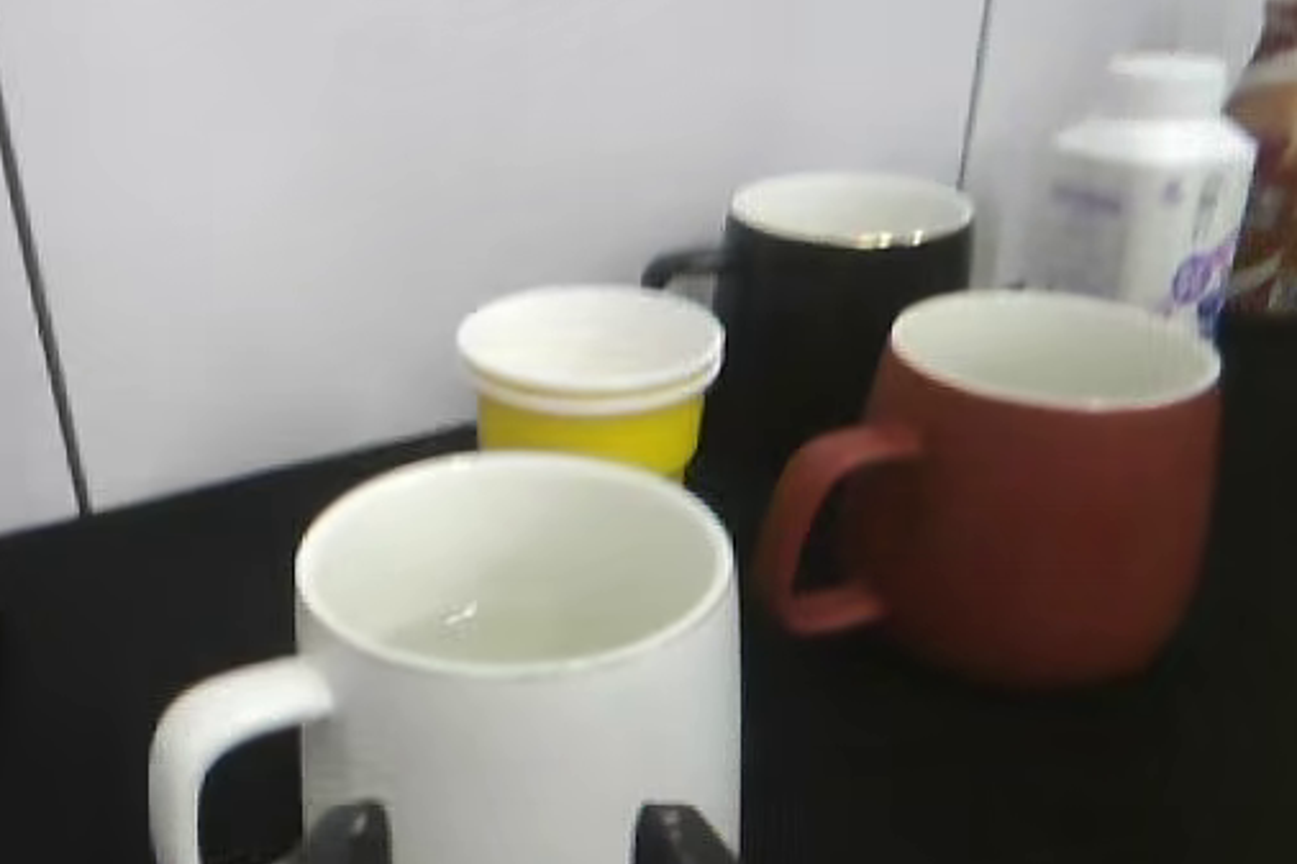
What's the grasp width for the cup near (x=1026, y=465)?
Options: 9.9 cm | 14.0 cm | 19.8 cm | 7.0 cm
9.9 cm

How far does the camera sit from the bottle near (x=1152, y=175)?
Options: 46.1 cm | 88.4 cm
46.1 cm

